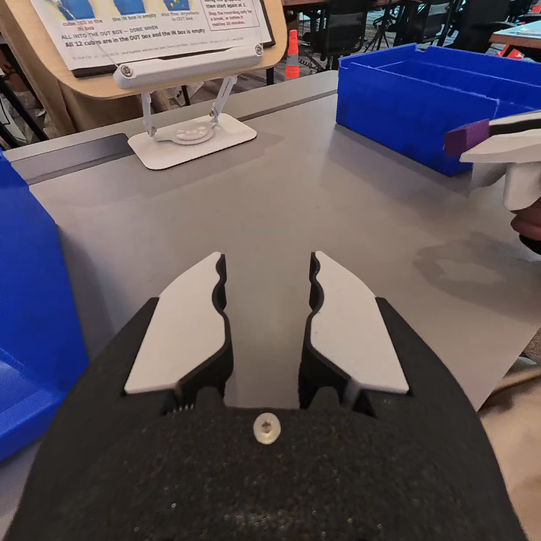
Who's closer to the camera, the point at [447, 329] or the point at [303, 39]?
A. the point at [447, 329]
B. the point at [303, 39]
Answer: A
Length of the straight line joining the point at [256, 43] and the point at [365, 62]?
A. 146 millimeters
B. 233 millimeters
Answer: B
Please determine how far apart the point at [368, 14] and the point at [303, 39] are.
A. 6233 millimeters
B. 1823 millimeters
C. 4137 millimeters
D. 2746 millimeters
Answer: C
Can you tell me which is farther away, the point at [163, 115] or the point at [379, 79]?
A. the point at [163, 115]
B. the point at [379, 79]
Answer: A
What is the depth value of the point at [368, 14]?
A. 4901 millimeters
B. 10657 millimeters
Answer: A
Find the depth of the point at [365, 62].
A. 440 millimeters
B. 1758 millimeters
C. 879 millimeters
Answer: A
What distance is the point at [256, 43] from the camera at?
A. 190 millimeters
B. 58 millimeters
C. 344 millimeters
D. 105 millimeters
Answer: C
